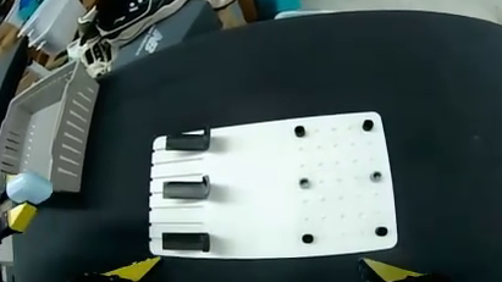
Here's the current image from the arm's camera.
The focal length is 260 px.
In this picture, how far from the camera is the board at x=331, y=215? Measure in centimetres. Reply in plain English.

The camera sees the board at x=331, y=215 at a depth of 26.8 cm.

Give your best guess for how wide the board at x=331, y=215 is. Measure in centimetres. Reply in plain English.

The physical width of the board at x=331, y=215 comes out to 16.1 cm.

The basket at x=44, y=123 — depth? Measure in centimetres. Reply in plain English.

The camera is separated from the basket at x=44, y=123 by 44.4 cm.

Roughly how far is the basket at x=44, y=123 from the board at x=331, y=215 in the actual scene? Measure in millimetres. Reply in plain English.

A straight line from the basket at x=44, y=123 to the board at x=331, y=215 would be 639 mm long.

